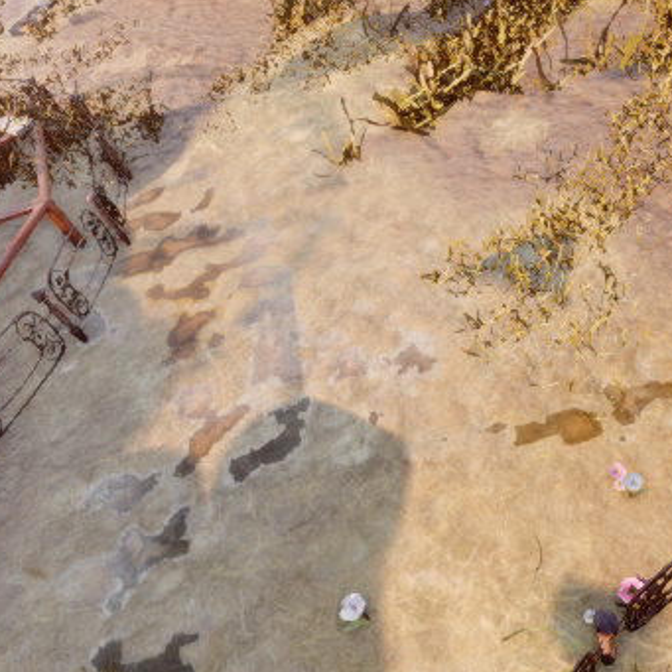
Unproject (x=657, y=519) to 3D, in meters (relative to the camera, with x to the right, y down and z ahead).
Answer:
(2.69, 1.54, 4.87)

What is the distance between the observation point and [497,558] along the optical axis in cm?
522

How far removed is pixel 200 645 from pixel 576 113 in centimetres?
821

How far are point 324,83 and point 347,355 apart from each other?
21.0 feet

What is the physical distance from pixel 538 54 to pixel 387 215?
3.52 metres

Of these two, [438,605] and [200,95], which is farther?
[200,95]

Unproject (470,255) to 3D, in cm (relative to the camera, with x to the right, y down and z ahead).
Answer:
(172, -101, 775)

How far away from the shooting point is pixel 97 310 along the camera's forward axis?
31.9 ft

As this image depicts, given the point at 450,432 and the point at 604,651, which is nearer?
the point at 604,651

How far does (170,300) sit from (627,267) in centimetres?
611

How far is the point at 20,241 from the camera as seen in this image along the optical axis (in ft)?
32.4

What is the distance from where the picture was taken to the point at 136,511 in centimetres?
701

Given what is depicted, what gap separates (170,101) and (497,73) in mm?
6629

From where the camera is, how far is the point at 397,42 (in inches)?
467

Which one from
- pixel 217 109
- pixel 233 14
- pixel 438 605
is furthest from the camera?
pixel 233 14

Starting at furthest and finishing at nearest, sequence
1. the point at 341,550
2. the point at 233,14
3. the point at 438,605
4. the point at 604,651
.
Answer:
the point at 233,14
the point at 341,550
the point at 438,605
the point at 604,651

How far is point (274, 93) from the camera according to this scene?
12.1 m

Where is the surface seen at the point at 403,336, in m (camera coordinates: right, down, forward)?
(0.82, 0.00, 7.25)

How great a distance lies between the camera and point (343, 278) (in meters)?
8.21

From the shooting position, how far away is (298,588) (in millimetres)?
5749

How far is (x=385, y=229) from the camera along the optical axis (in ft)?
28.4

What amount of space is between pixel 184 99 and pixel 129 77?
2.40 metres

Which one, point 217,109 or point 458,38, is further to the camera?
point 217,109
